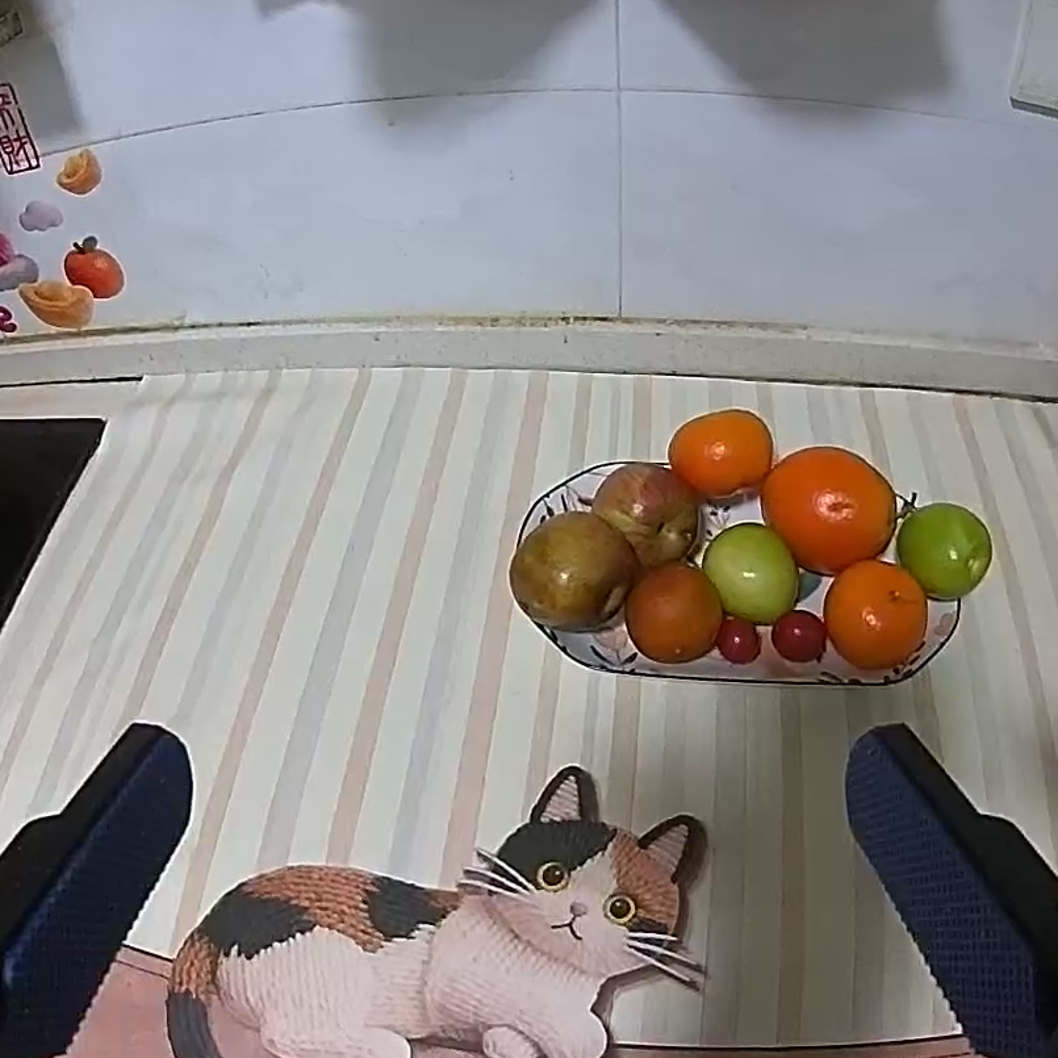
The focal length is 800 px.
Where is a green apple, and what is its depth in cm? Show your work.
Pixel: (753, 572)
Edges: (728, 527), (778, 618)
Apparent span = sqrt((778 - 728)^2 + (618 - 527)^2) = 104 px
Physical span: about 5.8 cm
Depth = focal length * physical span / apparent span = 800 * 5.8 / 104 = 44.6 cm
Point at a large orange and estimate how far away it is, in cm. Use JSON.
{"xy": [826, 500], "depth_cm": 42.5}
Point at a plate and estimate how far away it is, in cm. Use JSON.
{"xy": [607, 648], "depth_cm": 44.3}
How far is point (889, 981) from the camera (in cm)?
31.3
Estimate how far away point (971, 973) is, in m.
0.068
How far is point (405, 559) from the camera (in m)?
0.512
